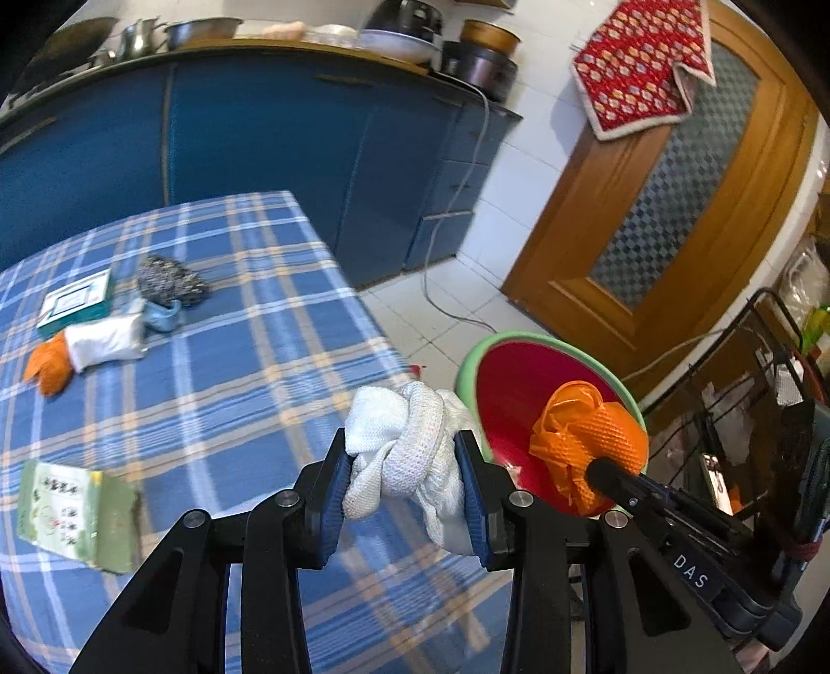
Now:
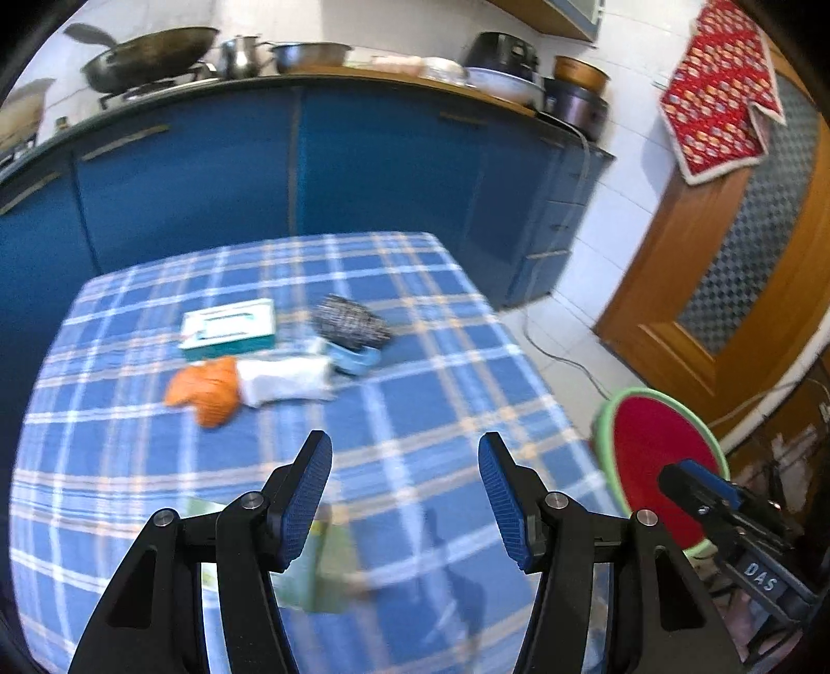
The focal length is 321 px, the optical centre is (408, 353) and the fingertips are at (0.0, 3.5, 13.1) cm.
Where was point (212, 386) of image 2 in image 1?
[49, 357]
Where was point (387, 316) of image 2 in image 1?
[213, 272]
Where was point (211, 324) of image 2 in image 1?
[60, 301]
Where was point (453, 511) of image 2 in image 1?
[243, 466]
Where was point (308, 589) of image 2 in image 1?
[93, 546]
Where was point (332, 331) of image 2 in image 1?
[148, 290]
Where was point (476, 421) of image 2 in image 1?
[284, 368]
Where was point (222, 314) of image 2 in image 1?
[71, 290]
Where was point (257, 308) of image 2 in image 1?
[98, 280]
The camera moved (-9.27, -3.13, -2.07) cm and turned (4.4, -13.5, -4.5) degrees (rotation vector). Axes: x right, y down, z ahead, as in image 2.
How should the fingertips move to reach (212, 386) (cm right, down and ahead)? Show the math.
Match in image 1: (49, 357)
Lens distortion: too large to triangulate
Depth by eye ≈ 20.7 cm
Right of the camera ≈ -14.7 cm
Down from the camera ≈ 2.5 cm
From the fingertips = (right, down, depth) - fingertips = (-14.7, 2.5, 20.7) - (0.0, 3.5, 13.1) = (-14.7, -1.0, 7.6) cm
Between the fingers? no
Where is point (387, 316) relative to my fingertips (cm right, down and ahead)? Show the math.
Match in image 1: (213, 272)
Lens distortion: too large to triangulate
Depth by eye ≈ 32.5 cm
Right of the camera = (x - centre x) * depth / focal length = (387 - 408) * 32.5 / 321 = -2.1 cm
Down from the camera = (y - centre y) * depth / focal length = (316 - 353) * 32.5 / 321 = -3.7 cm
From the fingertips = (right, down, depth) - fingertips = (-2.1, -3.7, 32.5) - (0.0, 3.5, 13.1) = (-2.1, -7.2, 19.4) cm
Between the fingers? no
